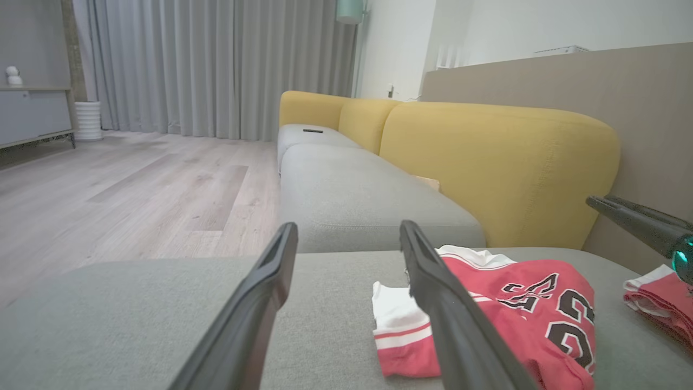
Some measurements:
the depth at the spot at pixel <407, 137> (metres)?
About 1.371 metres
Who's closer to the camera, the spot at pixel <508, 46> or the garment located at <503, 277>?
The garment located at <503, 277>
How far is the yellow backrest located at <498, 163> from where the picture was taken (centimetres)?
About 79.7 centimetres
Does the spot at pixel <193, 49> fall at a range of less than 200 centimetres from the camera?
No
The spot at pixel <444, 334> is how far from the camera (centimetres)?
About 6.6 centimetres
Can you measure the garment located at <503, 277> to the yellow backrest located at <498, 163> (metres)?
About 0.549 metres
